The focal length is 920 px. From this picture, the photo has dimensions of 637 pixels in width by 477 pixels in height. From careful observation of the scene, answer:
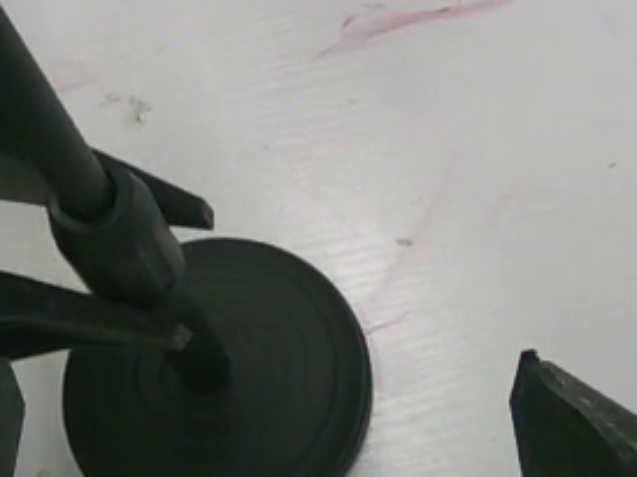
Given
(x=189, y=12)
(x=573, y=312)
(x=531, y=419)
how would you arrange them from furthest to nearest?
(x=189, y=12) > (x=573, y=312) > (x=531, y=419)

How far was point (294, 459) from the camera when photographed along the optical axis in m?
0.303

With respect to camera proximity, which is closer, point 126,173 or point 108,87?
point 126,173

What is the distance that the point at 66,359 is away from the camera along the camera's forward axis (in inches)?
12.94

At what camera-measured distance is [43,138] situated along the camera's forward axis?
164 mm

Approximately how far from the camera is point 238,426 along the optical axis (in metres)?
0.309

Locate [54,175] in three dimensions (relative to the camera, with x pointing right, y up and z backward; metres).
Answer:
(-0.051, 0.012, -0.175)

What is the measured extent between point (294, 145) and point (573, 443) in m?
0.272

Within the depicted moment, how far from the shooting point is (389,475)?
31.3cm

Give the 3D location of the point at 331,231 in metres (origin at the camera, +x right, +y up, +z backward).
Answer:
(0.005, 0.003, -0.359)

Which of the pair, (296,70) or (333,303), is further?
(296,70)

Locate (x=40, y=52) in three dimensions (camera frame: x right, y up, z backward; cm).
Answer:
(-12.5, 8.3, -40.9)

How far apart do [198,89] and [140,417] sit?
0.150 metres

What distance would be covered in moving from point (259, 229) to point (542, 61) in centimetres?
14.2

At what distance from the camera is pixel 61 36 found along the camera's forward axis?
413 millimetres

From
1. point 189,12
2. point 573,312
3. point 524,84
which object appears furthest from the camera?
point 189,12

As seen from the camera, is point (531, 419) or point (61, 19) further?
point (61, 19)

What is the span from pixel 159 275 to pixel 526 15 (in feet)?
0.827

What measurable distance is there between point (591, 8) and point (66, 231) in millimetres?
291

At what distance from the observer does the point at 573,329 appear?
13.17 inches

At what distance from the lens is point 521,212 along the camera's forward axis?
358 millimetres

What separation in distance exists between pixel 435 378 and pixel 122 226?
0.548 feet

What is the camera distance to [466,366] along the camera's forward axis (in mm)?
330
